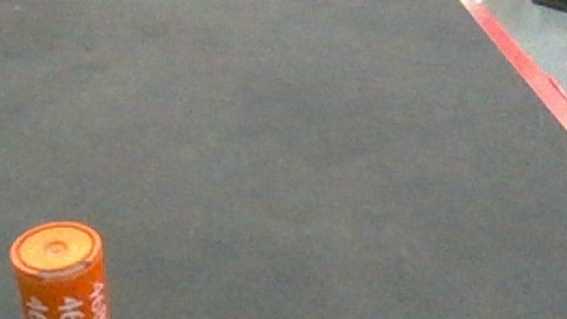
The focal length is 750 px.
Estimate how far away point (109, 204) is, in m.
0.585
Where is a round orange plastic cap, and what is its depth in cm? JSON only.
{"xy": [55, 249], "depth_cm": 38.0}
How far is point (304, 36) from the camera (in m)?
0.969
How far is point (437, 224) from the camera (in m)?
0.569
